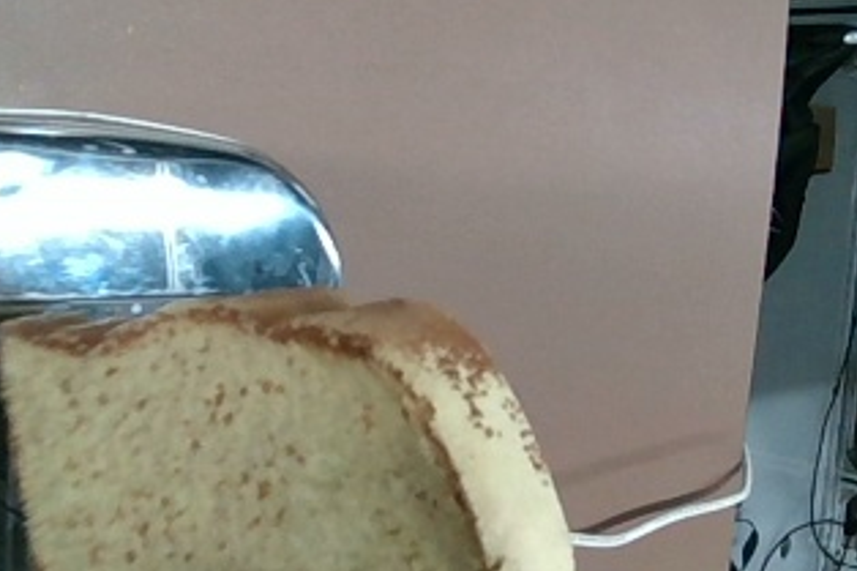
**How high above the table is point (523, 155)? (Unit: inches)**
0.0 inches

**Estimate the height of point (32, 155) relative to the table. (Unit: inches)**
7.0 inches

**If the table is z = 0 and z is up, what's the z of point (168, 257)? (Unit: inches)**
7.1 inches

